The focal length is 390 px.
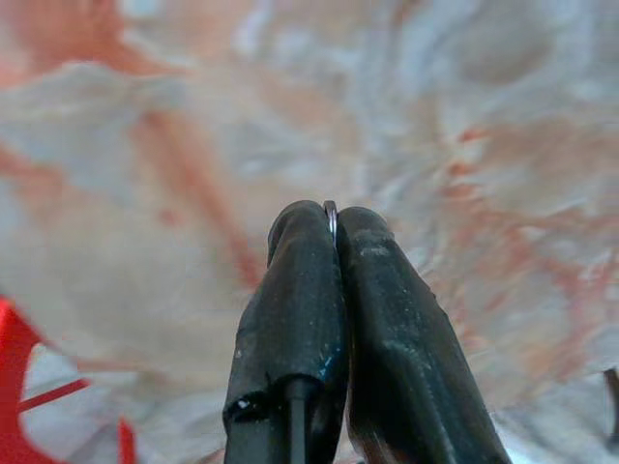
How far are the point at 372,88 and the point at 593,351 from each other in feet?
1.488

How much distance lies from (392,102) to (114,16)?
138mm

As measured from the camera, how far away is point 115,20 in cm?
16.1

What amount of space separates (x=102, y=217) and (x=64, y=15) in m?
0.095

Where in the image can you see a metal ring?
(330,205)

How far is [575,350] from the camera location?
44.2 cm

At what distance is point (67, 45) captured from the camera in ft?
0.529

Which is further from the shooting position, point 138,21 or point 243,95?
point 243,95

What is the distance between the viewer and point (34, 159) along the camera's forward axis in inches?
7.15

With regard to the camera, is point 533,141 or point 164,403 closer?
point 533,141

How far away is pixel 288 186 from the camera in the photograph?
22.4cm

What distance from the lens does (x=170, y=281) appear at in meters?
0.239

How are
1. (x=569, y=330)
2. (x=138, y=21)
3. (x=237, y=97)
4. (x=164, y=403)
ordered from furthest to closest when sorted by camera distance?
(x=569, y=330) > (x=164, y=403) > (x=237, y=97) > (x=138, y=21)

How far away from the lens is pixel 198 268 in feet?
0.782

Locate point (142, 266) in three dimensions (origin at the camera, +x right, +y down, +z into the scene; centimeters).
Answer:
(-9.6, 2.4, 22.8)

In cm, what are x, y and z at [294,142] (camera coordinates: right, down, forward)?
(-0.7, -4.5, 21.0)

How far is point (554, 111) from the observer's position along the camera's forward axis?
0.243m

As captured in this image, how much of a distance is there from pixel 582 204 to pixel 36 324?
1.283ft
